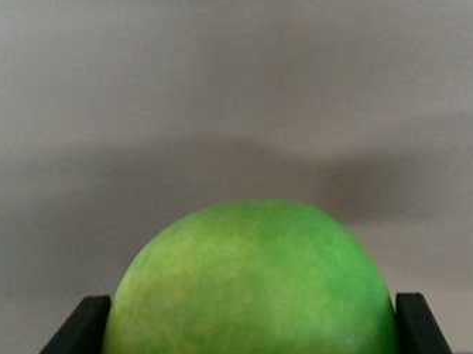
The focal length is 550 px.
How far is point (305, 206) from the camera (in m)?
0.155
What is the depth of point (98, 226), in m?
0.251
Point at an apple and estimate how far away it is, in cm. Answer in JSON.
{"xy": [250, 334], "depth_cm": 11.9}
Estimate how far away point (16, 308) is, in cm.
27.7
